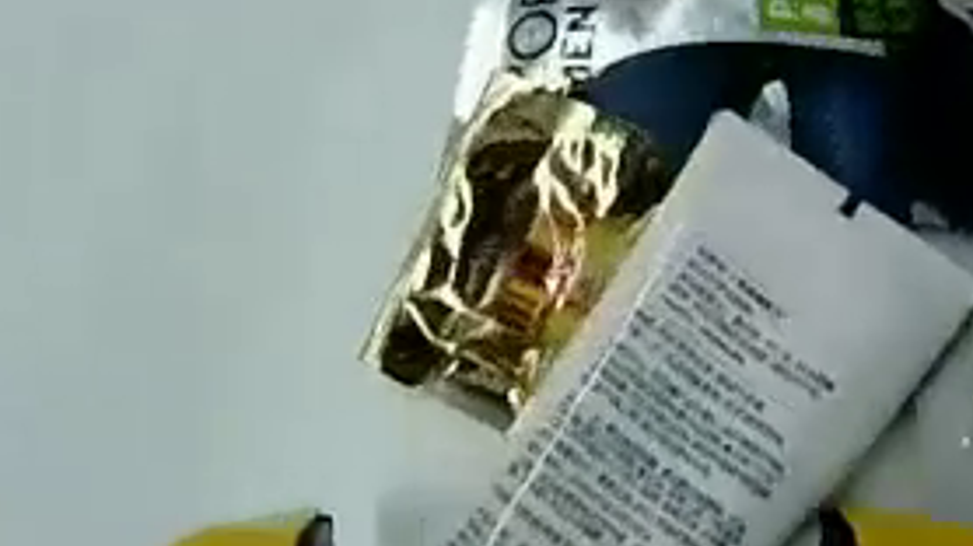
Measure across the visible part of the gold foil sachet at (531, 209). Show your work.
True span ≈ 6.4 cm
Edges: (418, 385), (596, 109)
Apparent span = √((596 - 418)² + (385 - 109)²) = 328 px
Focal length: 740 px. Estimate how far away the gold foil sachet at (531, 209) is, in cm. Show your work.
Distance = focal length · true span / apparent span = 740 · 6.4 / 328 = 14.4 cm
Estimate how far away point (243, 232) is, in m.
0.16
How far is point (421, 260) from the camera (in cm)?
14.2
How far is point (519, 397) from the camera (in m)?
0.13
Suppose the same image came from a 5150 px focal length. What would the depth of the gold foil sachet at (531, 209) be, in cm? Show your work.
Distance = focal length · true span / apparent span = 5150 · 6.4 / 328 = 100.5 cm
